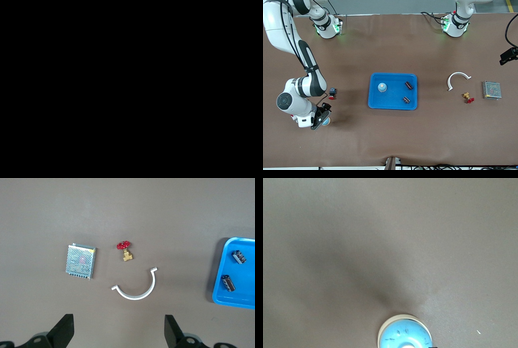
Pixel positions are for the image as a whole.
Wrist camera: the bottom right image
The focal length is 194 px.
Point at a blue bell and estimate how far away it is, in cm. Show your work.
Location: (405, 343)
Opposite edges: (378, 343), (432, 343)
Size in pixels = 432 - 378 = 54 px
Physical size ≈ 5.9 cm
Depth = focal length × physical size / size in pixels = 194 × 5.9 / 54 = 21.2 cm
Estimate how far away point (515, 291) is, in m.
0.232
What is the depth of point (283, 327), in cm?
23.8
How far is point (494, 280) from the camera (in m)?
0.231
